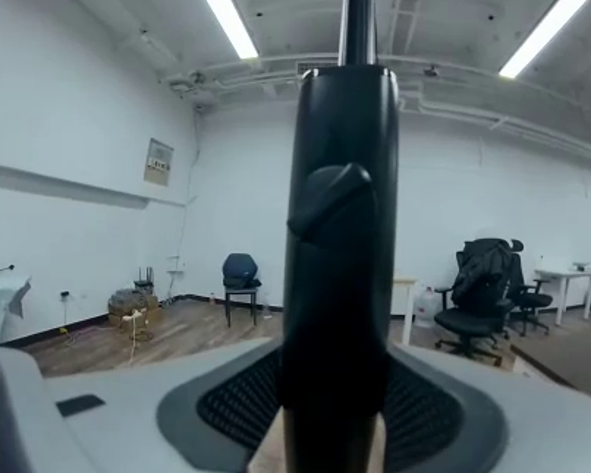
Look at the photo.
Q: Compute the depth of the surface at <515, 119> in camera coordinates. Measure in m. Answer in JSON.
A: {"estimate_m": 1.69}
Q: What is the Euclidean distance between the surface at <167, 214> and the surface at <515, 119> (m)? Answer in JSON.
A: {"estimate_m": 4.80}
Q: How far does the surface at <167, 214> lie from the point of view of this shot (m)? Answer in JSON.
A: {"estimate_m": 2.99}
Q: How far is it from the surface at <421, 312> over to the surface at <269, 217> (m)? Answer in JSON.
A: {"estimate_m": 2.35}
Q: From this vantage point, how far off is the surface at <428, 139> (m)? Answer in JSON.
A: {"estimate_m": 2.46}
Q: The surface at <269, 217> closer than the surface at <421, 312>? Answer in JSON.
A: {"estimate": false}
